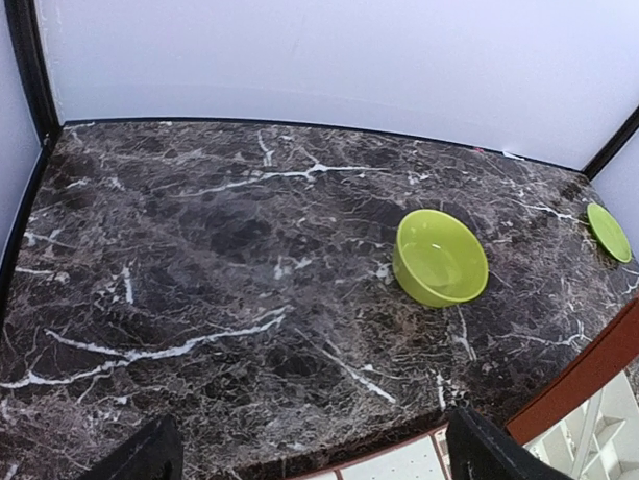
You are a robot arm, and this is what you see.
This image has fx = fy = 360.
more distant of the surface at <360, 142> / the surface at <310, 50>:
the surface at <360, 142>
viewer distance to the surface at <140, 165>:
15.2 inches
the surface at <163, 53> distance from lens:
15.3 inches
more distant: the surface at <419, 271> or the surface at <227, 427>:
the surface at <419, 271>
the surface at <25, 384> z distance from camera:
8.5 inches
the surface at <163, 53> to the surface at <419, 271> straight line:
16.4 inches
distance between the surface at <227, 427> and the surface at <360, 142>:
16.4 inches
